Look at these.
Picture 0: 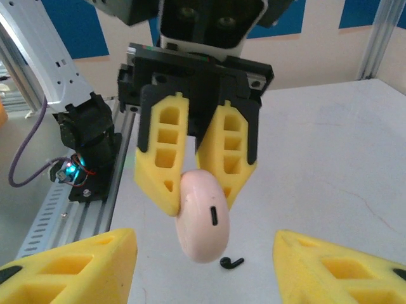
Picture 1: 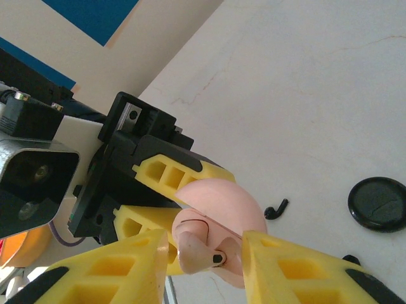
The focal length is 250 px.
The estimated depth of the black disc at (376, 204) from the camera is 21.6 cm.
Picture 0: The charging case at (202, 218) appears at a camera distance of 11.1 cm.
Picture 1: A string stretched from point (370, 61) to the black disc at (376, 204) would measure 17.6 cm.
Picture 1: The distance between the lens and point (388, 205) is 21.0 cm.
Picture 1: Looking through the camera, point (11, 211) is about 10.0 cm away.
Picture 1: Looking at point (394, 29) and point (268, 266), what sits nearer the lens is point (268, 266).
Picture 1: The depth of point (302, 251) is 7.2 cm.
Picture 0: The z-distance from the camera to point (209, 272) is 33.0 cm.
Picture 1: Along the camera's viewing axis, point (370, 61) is 29.0 cm out.
